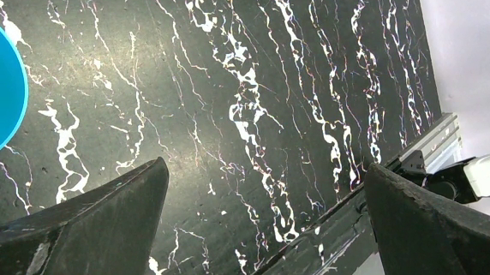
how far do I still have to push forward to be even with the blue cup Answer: 10.9 centimetres
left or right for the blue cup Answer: left
